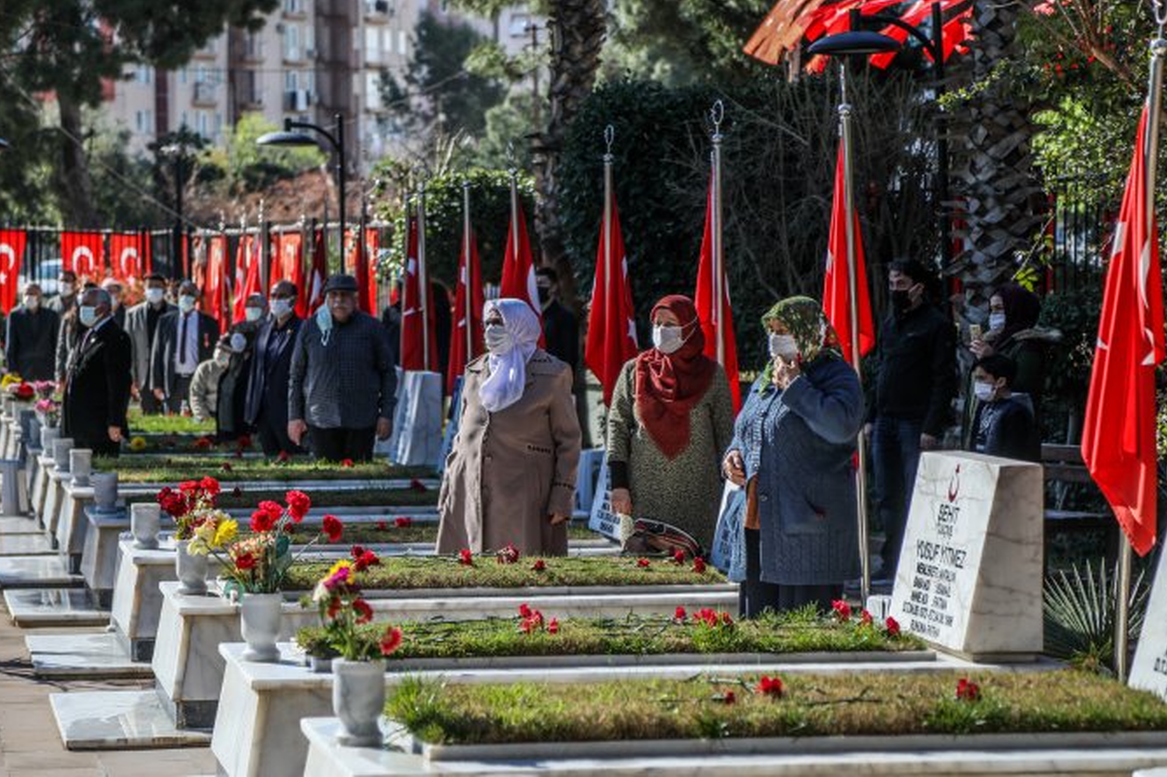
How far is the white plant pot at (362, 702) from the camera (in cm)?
650.8
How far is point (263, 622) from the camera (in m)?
8.188
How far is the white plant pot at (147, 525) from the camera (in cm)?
1184.4
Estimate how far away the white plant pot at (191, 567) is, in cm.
1021.1
